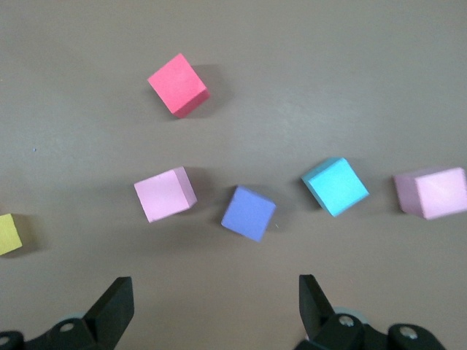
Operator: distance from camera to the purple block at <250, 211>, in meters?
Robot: about 0.40 m
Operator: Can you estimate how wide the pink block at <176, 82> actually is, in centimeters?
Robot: about 6 cm
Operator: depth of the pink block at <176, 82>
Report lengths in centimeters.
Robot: about 38 cm
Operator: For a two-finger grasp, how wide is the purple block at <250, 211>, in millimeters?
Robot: about 60 mm
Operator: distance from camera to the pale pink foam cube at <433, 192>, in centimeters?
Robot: about 38 cm
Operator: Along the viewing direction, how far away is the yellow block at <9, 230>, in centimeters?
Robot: about 46 cm
